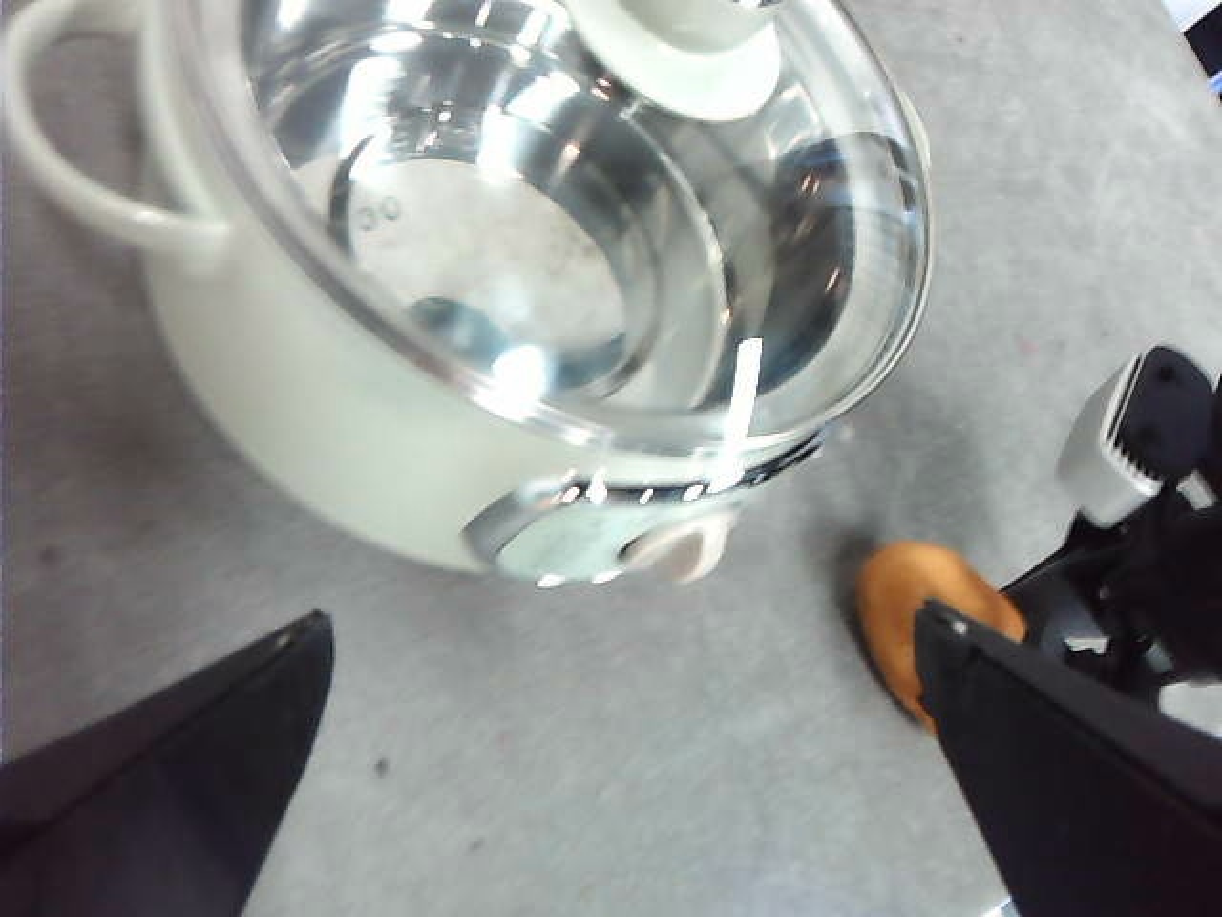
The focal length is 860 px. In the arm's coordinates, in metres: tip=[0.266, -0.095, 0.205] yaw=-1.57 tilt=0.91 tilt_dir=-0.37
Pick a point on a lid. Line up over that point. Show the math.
Lid: at (642, 268)
Where the gripper would land: (379, 780)
Offset right in the picture: about 0.079 m
Offset up in the picture: about 0.211 m
Picture right, in the arm's axes = (cos(yaw), sin(yaw)) = (cos(-1.57), sin(-1.57)) = (0.001, -1.000)
Picture up, in the arm's axes = (-sin(yaw), cos(yaw)) = (1.000, 0.001)
Move = offset right * picture right + offset up * picture up = 0.079 * (0.001, -1.000) + 0.211 * (1.000, 0.001) = (0.211, -0.079) m
Goal = tip + move = (0.266, -0.095) + (0.211, -0.079) = (0.477, -0.174) m
Length of the move = sqrt(0.211^2 + (-0.079)^2) = 0.225 m
Already lined up (within 0.02 m)? 0.225 >= 0.02, so no
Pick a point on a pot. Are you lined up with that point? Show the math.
Pot: at (520, 285)
Where the gripper would land: (379, 780)
Offset right in the picture: about 0.028 m
Offset up in the picture: about 0.196 m
Picture right, in the arm's axes = (cos(yaw), sin(yaw)) = (cos(-1.57), sin(-1.57)) = (0.001, -1.000)
Picture up, in the arm's axes = (-sin(yaw), cos(yaw)) = (1.000, 0.001)
Move = offset right * picture right + offset up * picture up = 0.028 * (0.001, -1.000) + 0.196 * (1.000, 0.001) = (0.196, -0.028) m
Goal = tip + move = (0.266, -0.095) + (0.196, -0.028) = (0.462, -0.123) m
Length of the move = sqrt(0.196^2 + (-0.028)^2) = 0.198 m
Lined up (within 0.02 m)? 0.198 >= 0.02, so no
